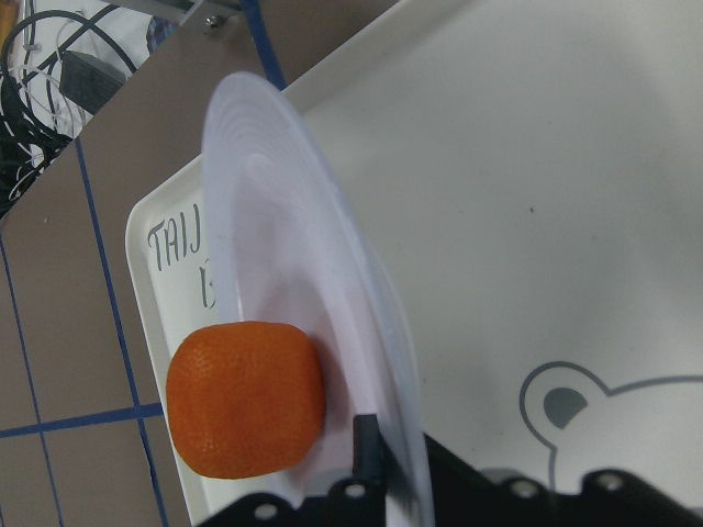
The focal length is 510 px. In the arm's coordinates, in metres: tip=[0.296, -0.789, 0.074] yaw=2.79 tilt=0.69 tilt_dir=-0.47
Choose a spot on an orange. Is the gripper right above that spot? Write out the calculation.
Orange: at (245, 390)
Going straight down, the gripper lands at: (485, 396)
Offset right in the picture ≈ -0.059 m
Offset up in the picture ≈ 0.010 m
Picture right, in the arm's axes = (cos(yaw), sin(yaw)) = (cos(2.79), sin(2.79)) = (-0.939, 0.344)
Picture up, in the arm's axes = (-sin(yaw), cos(yaw)) = (-0.344, -0.939)
Move = offset right * picture right + offset up * picture up = -0.059 * (-0.939, 0.344) + 0.010 * (-0.344, -0.939) = (0.052, -0.030) m
New position = tip + move = (0.296, -0.789) + (0.052, -0.030) = (0.348, -0.819) m
Distance to move = sqrt(0.052^2 + (-0.030)^2) = 0.060 m
Lined up (within 0.02 m)? 0.060 >= 0.02, so no
